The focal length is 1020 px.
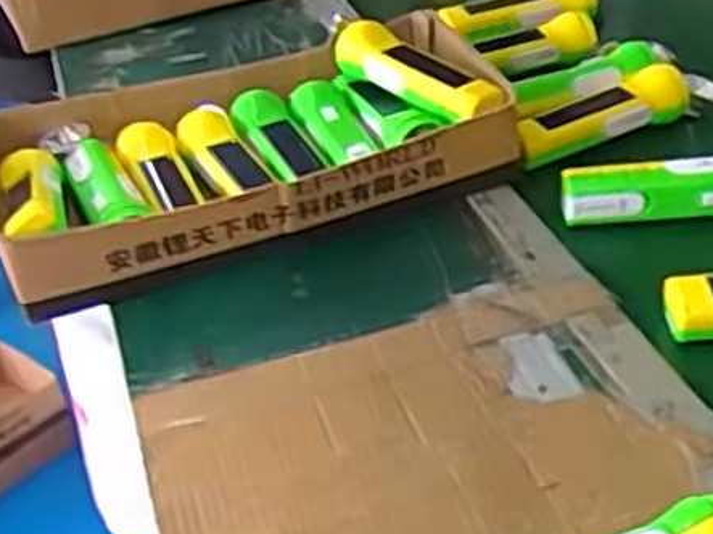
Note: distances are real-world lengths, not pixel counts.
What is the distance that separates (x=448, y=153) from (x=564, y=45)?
0.929ft

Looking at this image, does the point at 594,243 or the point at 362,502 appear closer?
the point at 362,502

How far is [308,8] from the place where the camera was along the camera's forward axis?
1178mm

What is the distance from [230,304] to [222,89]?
23.8cm

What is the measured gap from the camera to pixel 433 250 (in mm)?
753

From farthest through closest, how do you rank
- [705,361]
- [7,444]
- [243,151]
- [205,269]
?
1. [7,444]
2. [243,151]
3. [205,269]
4. [705,361]

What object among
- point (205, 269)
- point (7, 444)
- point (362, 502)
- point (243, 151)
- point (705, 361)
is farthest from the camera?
point (7, 444)

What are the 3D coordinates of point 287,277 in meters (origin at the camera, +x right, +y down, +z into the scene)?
(-0.052, 0.008, 0.759)

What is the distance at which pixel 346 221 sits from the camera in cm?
78.1

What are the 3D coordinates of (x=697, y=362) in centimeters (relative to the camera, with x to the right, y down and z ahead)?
(23.0, 6.5, 69.1)

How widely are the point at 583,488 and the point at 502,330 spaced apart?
141mm

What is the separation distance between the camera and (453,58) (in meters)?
0.92

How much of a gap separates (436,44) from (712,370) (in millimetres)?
402

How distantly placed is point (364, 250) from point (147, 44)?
486 mm

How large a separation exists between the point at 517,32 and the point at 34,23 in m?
0.53

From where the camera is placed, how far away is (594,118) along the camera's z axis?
869 millimetres

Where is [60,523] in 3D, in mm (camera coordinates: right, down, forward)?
(-423, 367, 1452)

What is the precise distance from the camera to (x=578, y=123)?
0.86m

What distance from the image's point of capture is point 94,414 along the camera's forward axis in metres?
1.37

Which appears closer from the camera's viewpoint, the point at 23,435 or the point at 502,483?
the point at 502,483

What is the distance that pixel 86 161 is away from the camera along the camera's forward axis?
0.83 metres

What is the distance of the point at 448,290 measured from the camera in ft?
2.39

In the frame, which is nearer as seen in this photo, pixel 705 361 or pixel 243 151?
pixel 705 361
